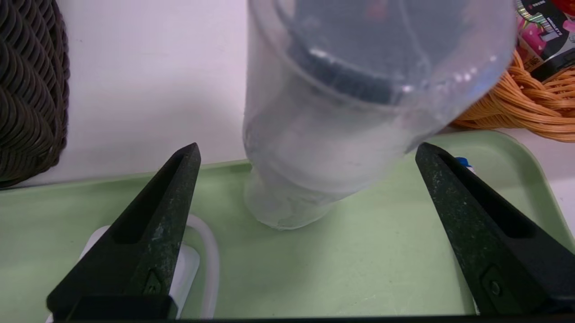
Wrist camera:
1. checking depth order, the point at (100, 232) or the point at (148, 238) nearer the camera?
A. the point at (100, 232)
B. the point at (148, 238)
B
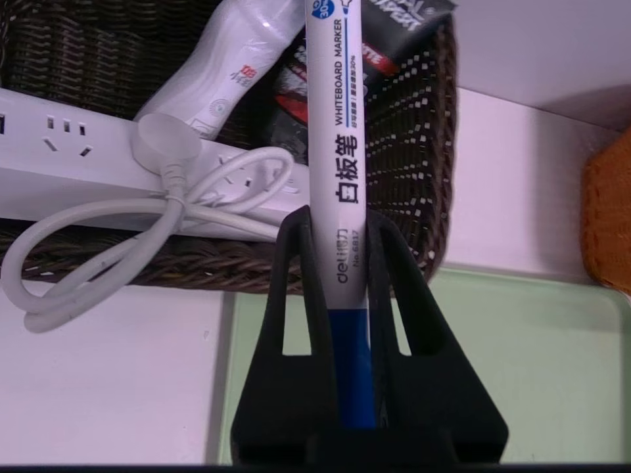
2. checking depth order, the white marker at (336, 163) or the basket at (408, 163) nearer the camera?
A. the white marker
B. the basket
A
